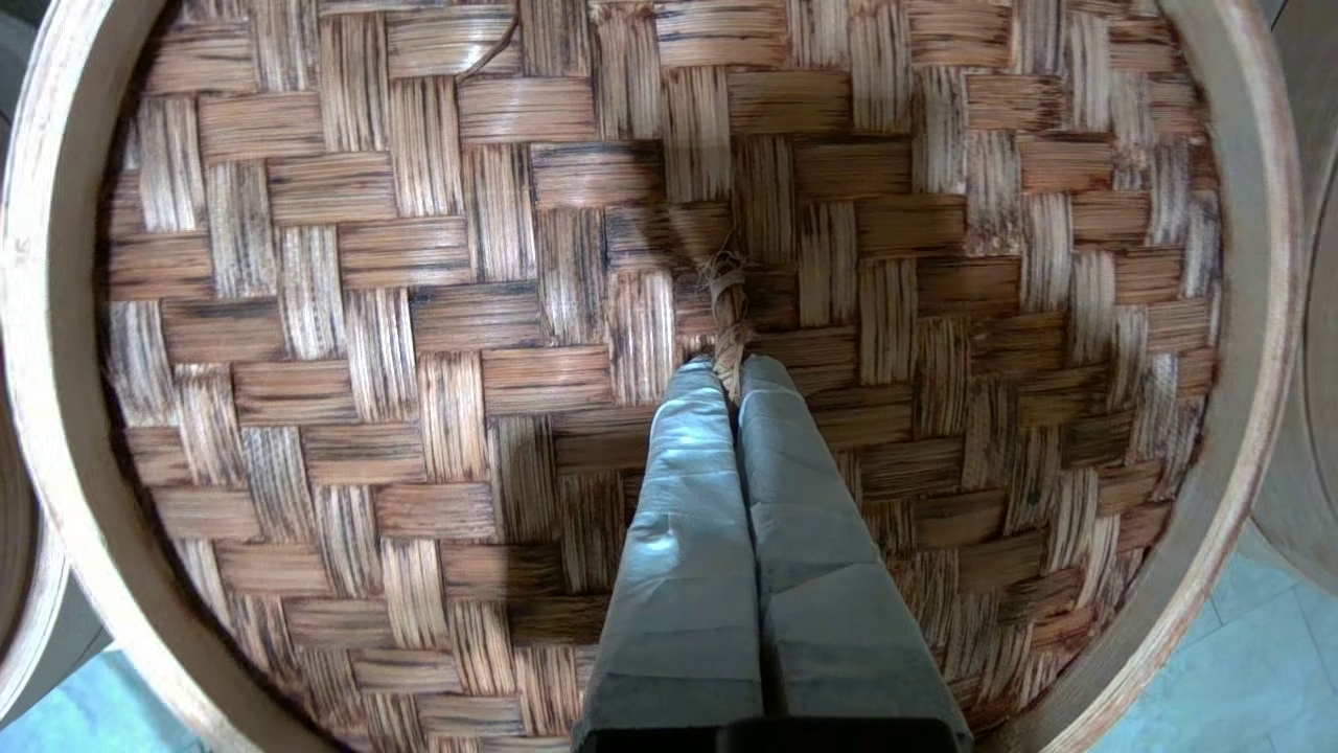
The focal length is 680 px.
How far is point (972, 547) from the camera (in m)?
0.163
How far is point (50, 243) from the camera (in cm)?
12.7
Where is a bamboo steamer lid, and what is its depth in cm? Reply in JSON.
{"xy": [420, 215], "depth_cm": 13.7}
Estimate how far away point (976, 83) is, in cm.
14.3
